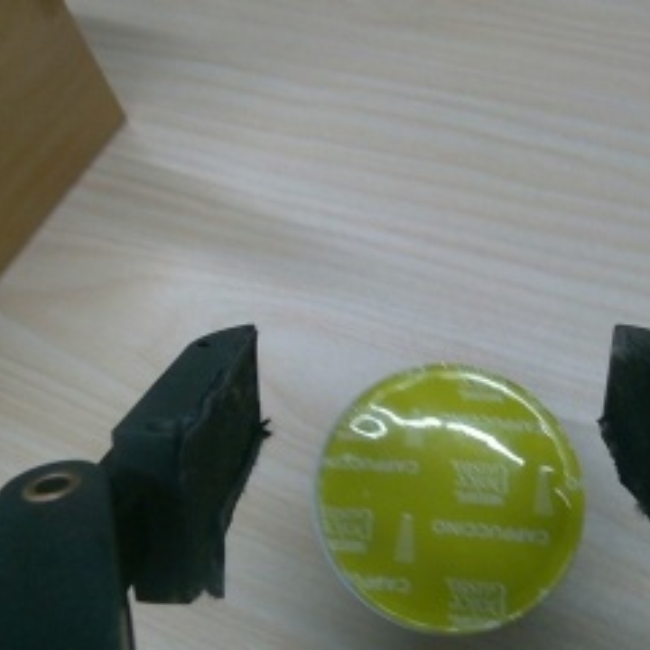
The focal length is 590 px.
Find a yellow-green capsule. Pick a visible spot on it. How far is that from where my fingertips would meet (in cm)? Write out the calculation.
Where the fingertips would meet: at (427, 358), depth: about 11.2 cm
Yellow-green capsule: at (453, 496), depth: about 11.4 cm
Forward = object depth - fingertip depth = 11.4 - 11.2 = 0.2 cm
Right of the fingertips: about 0.5 cm
Down from the fingertips: about 2.7 cm
Total distance = sqrt(forward^2 + right^2 + down^2) = sqrt(0.2^2 + 0.5^2 + 2.7^2) = 2.8 cm
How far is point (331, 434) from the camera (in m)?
0.123
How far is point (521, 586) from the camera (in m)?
0.106
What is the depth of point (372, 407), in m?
0.125
